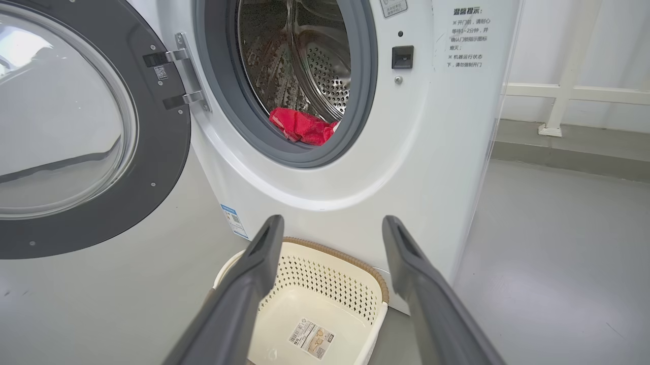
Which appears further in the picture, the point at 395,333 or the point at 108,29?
the point at 395,333

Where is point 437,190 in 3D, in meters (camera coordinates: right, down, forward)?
(0.139, -0.015, 0.300)

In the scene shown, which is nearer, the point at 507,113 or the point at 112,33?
the point at 112,33

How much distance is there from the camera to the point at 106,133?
0.398 meters

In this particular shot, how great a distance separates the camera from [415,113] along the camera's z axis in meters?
0.277

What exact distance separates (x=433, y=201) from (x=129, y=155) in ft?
1.621

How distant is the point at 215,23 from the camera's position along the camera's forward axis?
1.330 ft

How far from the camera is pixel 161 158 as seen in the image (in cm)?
47.1

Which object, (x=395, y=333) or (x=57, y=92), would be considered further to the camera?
(x=395, y=333)

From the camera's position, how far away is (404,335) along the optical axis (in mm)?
478

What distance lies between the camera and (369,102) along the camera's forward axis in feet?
1.013

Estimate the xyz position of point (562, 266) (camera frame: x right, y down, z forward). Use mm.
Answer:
(547, 146, 543)

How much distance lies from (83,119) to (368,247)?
49.6 centimetres

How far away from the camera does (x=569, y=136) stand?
34.58 inches

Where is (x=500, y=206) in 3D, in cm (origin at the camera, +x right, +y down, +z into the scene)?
(53.3, 1.0, 73.1)

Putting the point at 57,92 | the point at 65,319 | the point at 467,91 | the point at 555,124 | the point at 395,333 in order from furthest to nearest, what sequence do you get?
the point at 555,124
the point at 65,319
the point at 395,333
the point at 57,92
the point at 467,91

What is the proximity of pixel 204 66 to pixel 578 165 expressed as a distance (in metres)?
1.147

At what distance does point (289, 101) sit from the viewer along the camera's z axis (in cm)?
71.4

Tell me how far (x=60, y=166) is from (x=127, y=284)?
1.441ft

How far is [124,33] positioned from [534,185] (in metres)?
1.100

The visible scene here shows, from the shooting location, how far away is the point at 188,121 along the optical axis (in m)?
0.486

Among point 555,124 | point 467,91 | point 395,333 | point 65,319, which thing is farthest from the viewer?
point 555,124

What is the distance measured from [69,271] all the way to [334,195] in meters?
0.893
